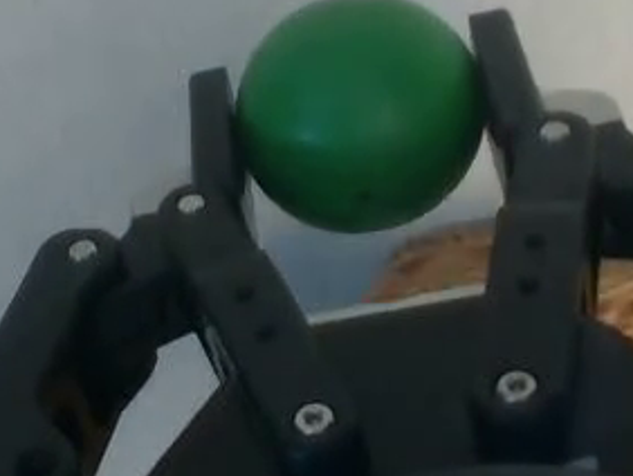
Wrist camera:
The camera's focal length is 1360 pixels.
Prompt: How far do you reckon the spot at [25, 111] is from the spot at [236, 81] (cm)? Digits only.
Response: 6.8

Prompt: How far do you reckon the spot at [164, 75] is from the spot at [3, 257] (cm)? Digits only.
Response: 9.7

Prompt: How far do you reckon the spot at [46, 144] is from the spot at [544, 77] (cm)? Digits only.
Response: 15.3

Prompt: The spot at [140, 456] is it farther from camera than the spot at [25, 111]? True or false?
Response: True

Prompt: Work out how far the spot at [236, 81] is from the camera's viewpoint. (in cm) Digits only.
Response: 40.8

